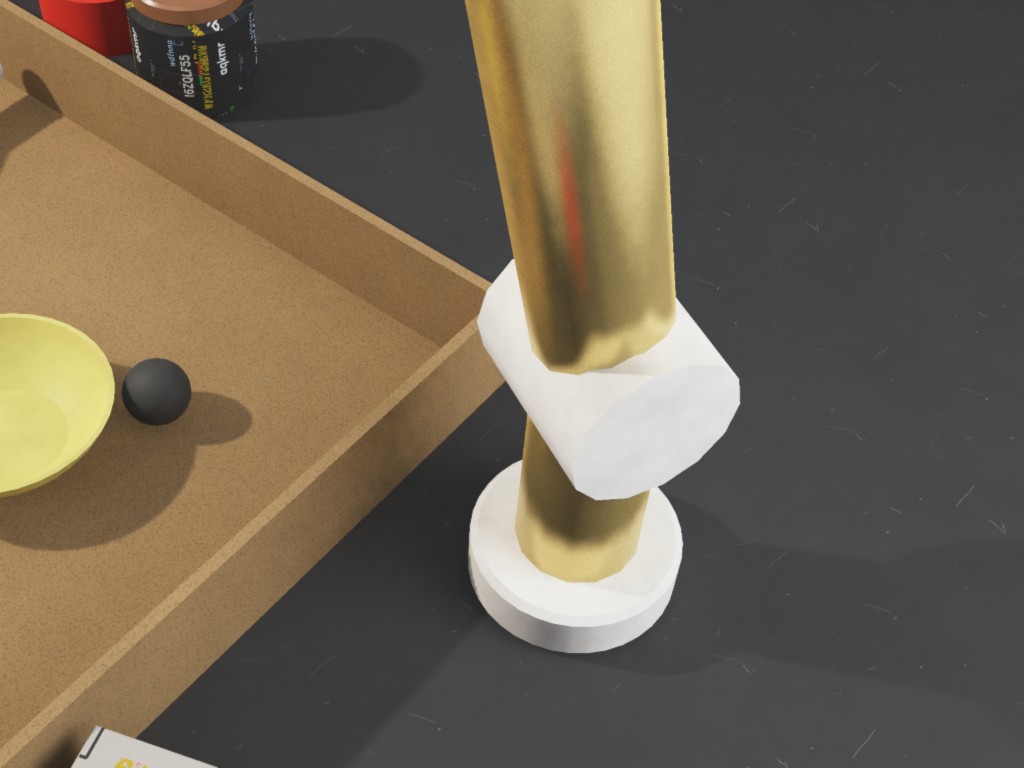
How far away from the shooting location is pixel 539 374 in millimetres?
659

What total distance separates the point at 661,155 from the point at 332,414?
1.228ft

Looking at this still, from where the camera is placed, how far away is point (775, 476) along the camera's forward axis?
0.873 m

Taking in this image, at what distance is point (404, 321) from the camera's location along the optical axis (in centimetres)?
92.7

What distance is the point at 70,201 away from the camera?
0.984 meters

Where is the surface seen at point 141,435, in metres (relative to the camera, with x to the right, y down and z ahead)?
(-0.219, 0.030, 0.859)

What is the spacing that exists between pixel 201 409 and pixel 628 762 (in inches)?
13.00

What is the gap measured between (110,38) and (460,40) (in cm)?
26.4

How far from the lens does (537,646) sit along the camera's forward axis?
78.7 cm

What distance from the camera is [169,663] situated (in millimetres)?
726

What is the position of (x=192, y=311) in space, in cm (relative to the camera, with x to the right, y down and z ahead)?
(-20.3, -4.6, 92.6)

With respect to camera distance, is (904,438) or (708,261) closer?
(904,438)

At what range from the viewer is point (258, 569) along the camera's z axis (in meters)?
0.756

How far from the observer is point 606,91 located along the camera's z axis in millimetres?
507

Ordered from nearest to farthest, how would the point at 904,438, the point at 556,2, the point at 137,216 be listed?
the point at 556,2
the point at 904,438
the point at 137,216

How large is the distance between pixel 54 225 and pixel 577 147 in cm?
55.1

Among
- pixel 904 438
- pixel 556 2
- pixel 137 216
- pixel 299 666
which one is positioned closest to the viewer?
pixel 556 2

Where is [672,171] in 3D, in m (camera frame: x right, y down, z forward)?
(0.116, -0.153, 1.049)

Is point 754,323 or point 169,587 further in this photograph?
point 754,323

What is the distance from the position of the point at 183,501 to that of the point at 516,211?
1.136ft

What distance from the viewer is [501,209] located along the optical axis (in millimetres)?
1011

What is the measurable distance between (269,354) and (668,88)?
0.398 m

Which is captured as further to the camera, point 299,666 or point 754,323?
point 754,323
